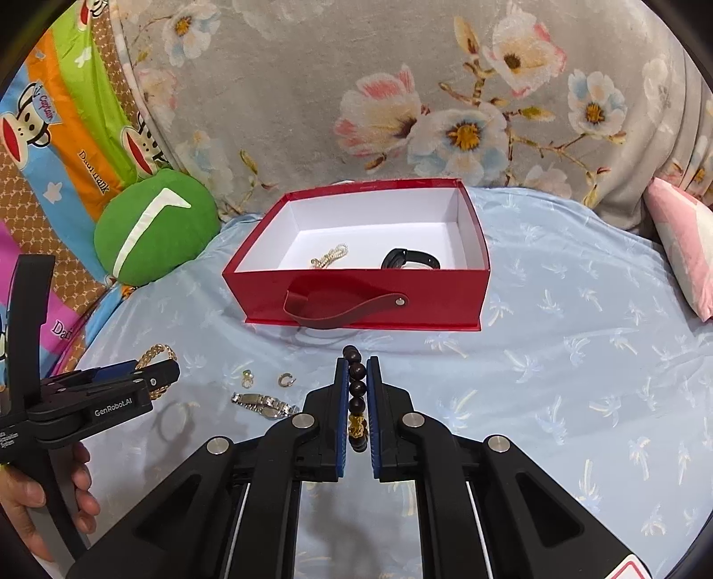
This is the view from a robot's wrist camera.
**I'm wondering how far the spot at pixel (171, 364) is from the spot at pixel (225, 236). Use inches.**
Roughly 19.9 in in a straight line.

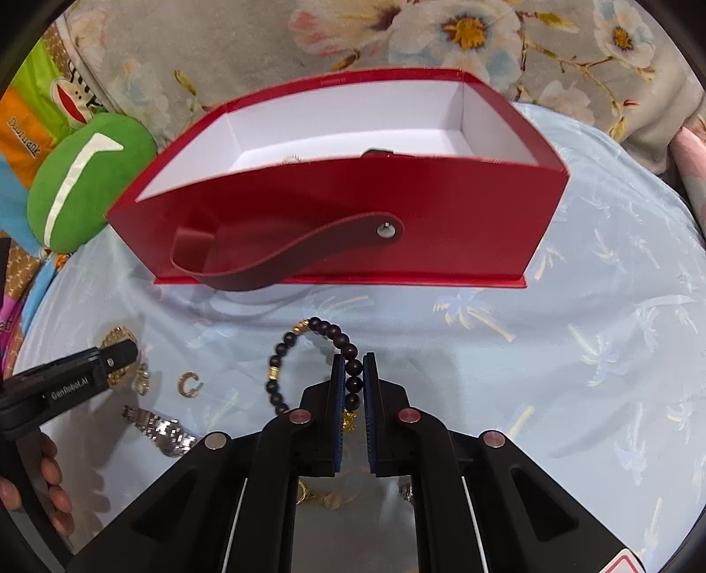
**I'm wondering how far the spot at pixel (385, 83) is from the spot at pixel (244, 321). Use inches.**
Roughly 11.9 in in a straight line.

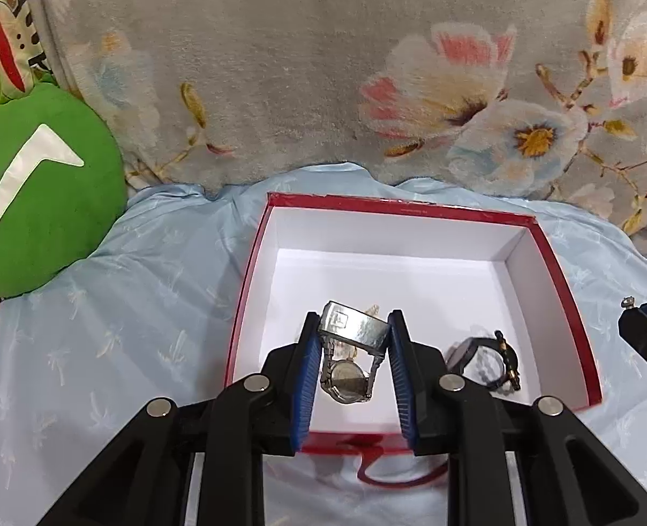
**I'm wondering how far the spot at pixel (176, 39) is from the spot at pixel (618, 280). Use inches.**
Roughly 29.6 in in a straight line.

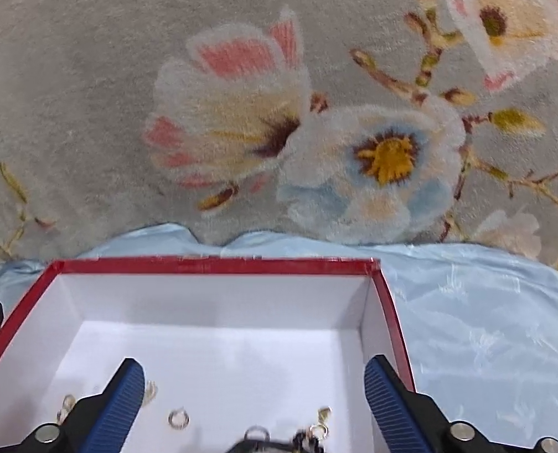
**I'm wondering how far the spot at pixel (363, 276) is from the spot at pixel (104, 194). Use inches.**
Roughly 12.5 in in a straight line.

